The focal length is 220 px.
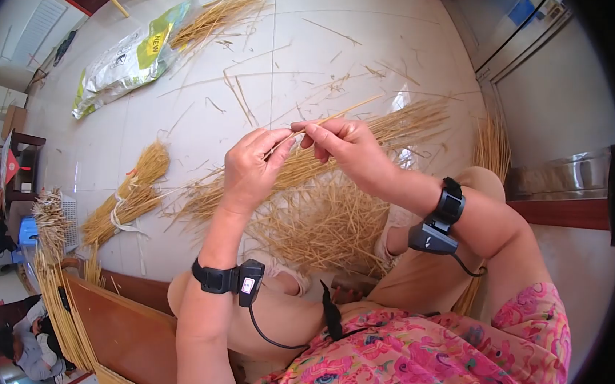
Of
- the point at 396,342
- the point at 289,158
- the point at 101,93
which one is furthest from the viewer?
the point at 101,93

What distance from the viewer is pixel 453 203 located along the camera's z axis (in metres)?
0.23

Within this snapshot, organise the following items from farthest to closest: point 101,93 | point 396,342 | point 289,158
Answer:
point 101,93 → point 289,158 → point 396,342

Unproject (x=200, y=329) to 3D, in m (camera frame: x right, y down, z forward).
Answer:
(-0.145, 0.194, 0.242)

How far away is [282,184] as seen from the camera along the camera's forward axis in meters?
0.71

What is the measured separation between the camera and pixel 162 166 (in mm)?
733

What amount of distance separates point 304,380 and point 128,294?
0.99 metres

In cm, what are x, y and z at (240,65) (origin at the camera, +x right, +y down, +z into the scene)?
(-25.6, -51.4, 77.0)

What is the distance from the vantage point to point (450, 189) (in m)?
0.24

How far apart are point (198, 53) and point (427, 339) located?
3.913ft

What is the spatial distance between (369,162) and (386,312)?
0.981ft

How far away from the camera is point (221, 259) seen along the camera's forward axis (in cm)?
27.3

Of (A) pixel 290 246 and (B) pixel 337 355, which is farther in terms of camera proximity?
(A) pixel 290 246

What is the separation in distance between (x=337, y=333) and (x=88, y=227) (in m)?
1.31

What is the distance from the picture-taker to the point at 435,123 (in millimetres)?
704

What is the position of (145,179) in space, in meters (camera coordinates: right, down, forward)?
(-0.647, -0.055, 0.724)

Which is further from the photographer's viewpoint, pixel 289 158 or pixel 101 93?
pixel 101 93

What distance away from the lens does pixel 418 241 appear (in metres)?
0.25

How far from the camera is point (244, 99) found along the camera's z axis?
0.76m

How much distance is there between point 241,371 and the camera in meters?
0.67

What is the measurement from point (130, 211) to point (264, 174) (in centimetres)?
79.0

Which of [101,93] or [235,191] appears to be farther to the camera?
[101,93]

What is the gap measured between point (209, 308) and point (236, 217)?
138mm
